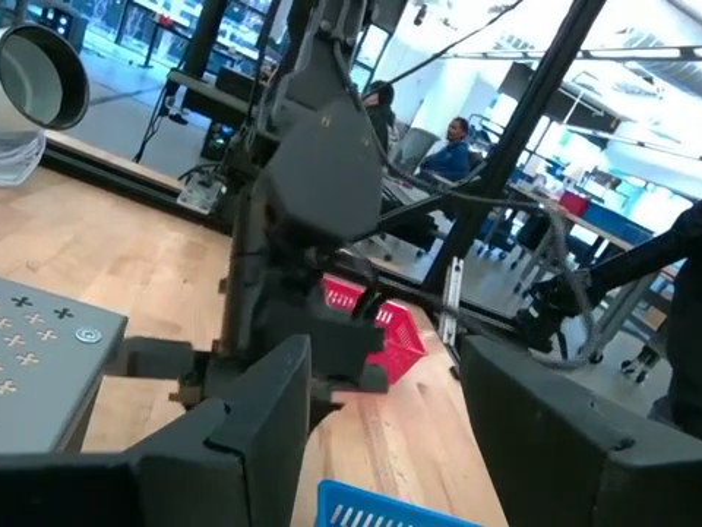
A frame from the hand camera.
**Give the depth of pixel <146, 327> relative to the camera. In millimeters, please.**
440 mm

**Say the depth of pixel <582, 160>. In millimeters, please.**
4421 mm

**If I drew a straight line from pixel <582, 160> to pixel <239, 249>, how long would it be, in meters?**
4.774 m

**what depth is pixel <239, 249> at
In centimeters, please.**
30.4 cm

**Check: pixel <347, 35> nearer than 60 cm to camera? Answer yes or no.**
yes

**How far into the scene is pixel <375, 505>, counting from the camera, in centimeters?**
29.4 cm

